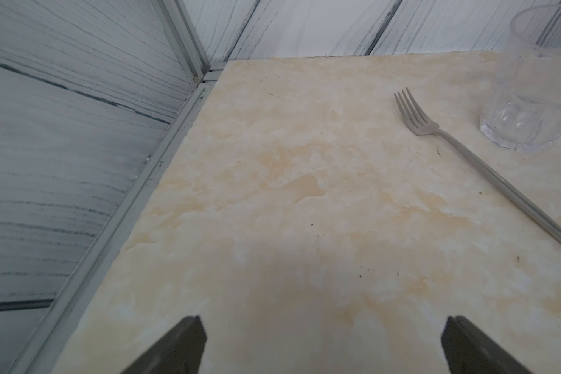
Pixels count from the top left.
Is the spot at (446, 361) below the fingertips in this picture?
yes

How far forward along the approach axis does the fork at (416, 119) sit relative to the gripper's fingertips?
about 20 centimeters

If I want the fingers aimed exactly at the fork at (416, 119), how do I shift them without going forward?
11 centimeters right and 2 centimeters up

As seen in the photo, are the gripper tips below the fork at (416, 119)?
yes

